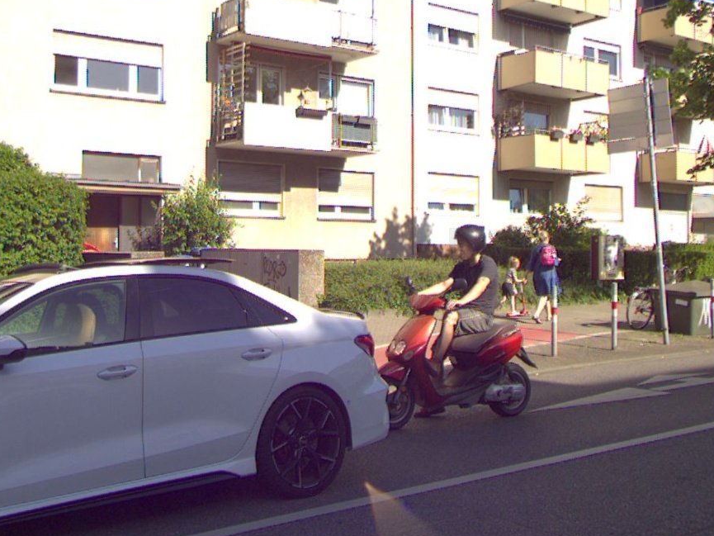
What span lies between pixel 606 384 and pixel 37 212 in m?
9.68

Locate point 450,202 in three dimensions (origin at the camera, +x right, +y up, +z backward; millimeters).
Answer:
(3085, 2172, -28609)

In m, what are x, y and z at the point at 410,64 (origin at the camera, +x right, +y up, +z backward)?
(1.69, 6.28, -26.46)

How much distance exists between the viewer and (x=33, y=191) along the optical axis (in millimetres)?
13756

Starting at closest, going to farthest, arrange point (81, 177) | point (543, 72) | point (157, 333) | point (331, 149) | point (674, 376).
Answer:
point (157, 333) → point (674, 376) → point (81, 177) → point (331, 149) → point (543, 72)

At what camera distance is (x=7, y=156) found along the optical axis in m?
15.4

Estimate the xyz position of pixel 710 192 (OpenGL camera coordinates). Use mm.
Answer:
(15402, 3327, -38917)

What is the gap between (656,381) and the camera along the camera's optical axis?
9390 millimetres

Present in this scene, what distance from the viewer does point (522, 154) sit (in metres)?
28.4

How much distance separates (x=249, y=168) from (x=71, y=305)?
18.5 metres

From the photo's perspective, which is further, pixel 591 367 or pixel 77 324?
pixel 591 367

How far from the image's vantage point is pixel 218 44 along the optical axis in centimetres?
2175

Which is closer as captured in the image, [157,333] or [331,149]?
[157,333]

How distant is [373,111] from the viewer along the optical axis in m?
23.7

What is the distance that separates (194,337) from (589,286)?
56.4 feet

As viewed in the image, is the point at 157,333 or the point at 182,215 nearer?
the point at 157,333

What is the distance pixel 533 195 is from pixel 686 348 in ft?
63.5

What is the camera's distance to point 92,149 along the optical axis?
756 inches

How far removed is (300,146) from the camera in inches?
919

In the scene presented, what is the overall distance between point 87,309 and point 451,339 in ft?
12.3

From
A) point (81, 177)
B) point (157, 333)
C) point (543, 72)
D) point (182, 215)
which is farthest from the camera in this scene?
point (543, 72)

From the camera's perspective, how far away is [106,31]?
19119 mm

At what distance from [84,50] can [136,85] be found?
4.63 meters
